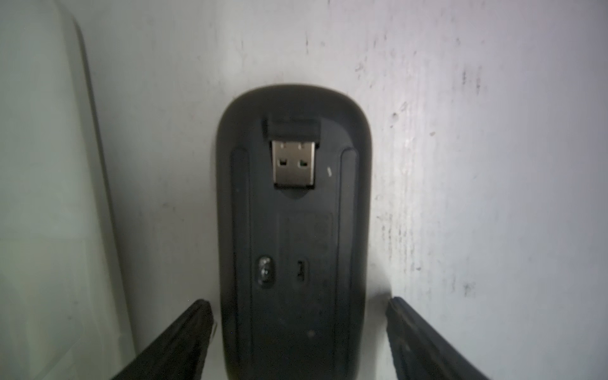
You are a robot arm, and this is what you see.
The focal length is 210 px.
shift to point the jaws at the plugged-in wireless mouse receiver: 2 millimeters to the left; 68 millimeters up
